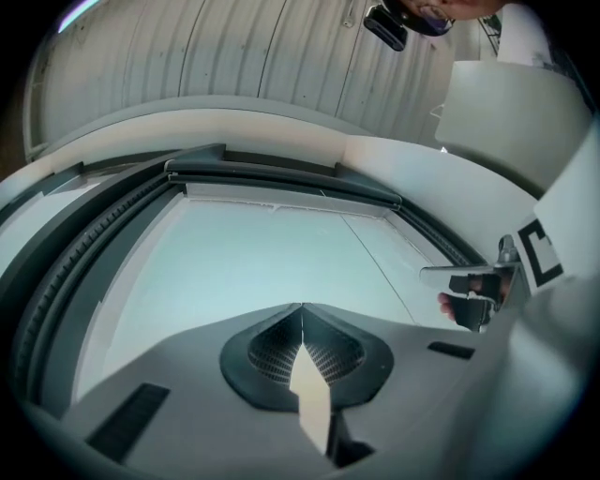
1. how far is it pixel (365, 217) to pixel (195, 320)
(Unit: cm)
58.4
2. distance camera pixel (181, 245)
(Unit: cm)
22.0
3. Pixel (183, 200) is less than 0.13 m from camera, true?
No
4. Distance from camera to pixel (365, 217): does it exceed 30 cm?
Yes
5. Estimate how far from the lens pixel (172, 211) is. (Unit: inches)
11.2
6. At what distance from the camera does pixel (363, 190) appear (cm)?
45.2
